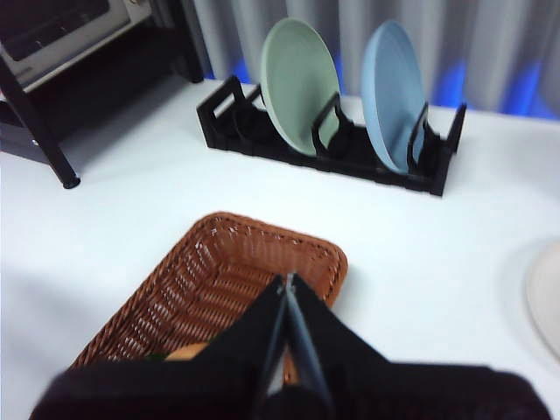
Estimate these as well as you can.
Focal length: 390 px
[request] Which of the plate rack @ (337, 145) or point (10, 299) is the shorter distance from the camera?
[reply] Point (10, 299)
[request] Does the camera see point (257, 397) from a shorter distance than point (38, 129)? Reply YES or NO.
[reply] YES
[request] If I'm looking through this camera, how far away is point (46, 166)?
[reply] About 736 millimeters
[request] point (282, 106) further than 1000 millimeters from cam
Reply YES or NO.
[reply] NO
[request] What's the range from the camera to point (392, 100)?
[reply] About 576 millimeters
[request] depth from camera for point (136, 216)
[reply] About 608 millimeters
[request] How far do you reckon the plate rack @ (337, 145) is from point (136, 216)?
[reply] About 336 millimeters
